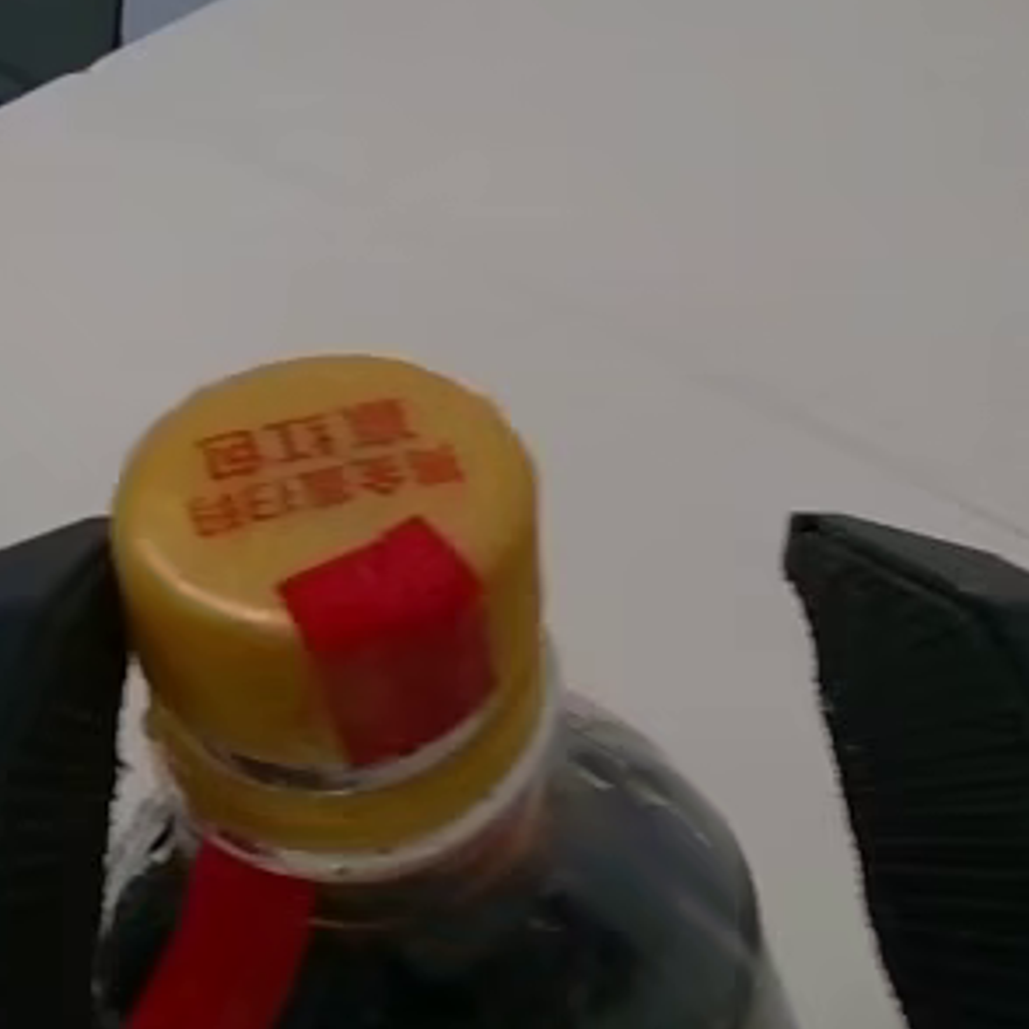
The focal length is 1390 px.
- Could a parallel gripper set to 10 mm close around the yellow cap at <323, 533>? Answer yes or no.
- No.
